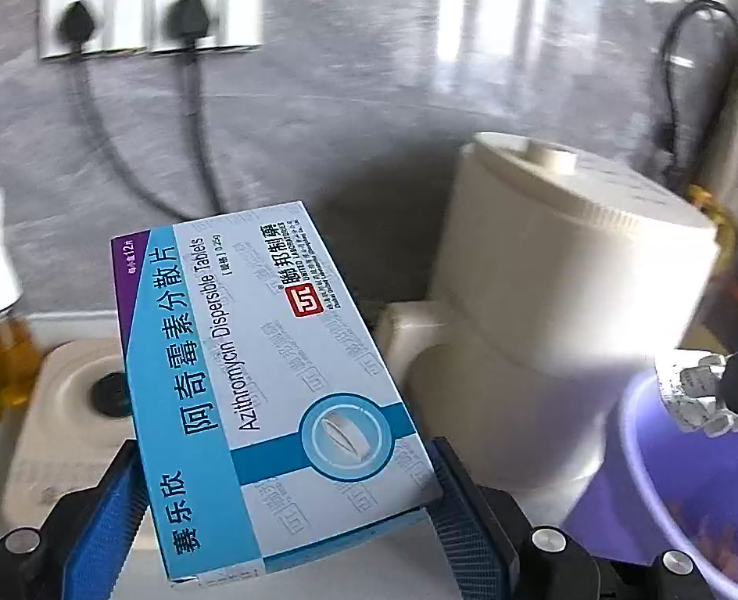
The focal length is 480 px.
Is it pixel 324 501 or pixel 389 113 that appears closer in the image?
pixel 324 501

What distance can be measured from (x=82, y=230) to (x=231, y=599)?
13.28 inches

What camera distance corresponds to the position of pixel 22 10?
25.9 cm

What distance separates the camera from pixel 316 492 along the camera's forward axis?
94mm

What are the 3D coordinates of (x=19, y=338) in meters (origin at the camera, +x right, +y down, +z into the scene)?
(-0.311, 0.032, 0.348)

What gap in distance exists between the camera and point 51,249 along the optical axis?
375 mm

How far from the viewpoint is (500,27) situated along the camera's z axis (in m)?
0.395

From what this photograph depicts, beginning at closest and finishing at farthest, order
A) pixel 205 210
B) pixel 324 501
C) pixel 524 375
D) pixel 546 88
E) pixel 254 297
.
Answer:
pixel 324 501 < pixel 254 297 < pixel 524 375 < pixel 205 210 < pixel 546 88

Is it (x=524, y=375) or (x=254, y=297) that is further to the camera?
(x=524, y=375)

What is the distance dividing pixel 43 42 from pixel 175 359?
0.348 metres

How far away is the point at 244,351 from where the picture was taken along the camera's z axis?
112 millimetres

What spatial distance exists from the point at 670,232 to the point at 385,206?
0.269 m

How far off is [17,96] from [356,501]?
1.340 feet

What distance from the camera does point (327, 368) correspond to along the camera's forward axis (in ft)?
0.371

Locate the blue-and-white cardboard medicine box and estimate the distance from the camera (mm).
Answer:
(265, 386), 107 mm

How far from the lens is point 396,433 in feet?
0.348

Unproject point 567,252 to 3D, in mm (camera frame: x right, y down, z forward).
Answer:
(123, -30, 277)

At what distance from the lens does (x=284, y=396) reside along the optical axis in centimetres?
10.6
